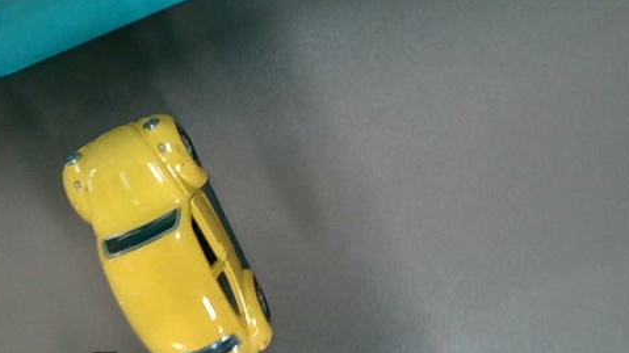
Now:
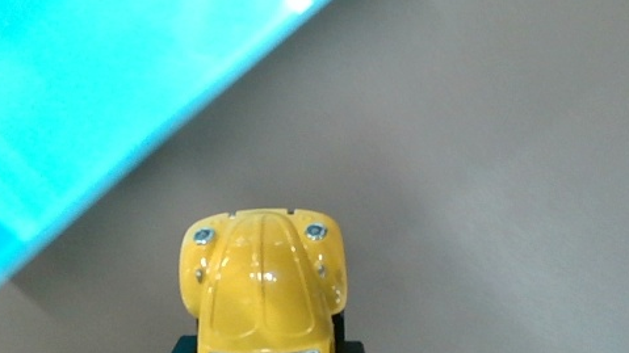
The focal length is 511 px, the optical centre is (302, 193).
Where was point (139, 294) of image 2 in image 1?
hidden
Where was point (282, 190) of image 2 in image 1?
[449, 136]
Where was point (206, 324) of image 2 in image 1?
moved
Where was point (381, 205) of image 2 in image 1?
[584, 206]
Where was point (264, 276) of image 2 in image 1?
moved
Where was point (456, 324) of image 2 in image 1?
out of view
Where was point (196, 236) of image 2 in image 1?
moved
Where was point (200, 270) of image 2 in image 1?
moved
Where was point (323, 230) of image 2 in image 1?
moved
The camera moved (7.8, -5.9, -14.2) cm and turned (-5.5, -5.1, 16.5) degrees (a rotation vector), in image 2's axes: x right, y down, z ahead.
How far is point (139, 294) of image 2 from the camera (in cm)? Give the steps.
Match in image 1: hidden, so can't triangulate
Depth by eye ≈ 35.4 cm
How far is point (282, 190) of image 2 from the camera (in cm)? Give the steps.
Match in image 1: (449, 136)
Lens distortion: small
With the camera's turn undone = (449, 136) rotated by (5.5, 5.1, -16.5) degrees = (472, 36)
Shift in x = 472 - 282 = 190 px
Pixels from centre = 472 - 302 = 170 px
Depth = (focal length · move right - pixels from centre · move ahead) / shift = (511 · 7.8 - 170 · (-14.2)) / 190 = (3985.8 - (-2414)) / 190 = 6399.8 / 190 = 33.7 cm
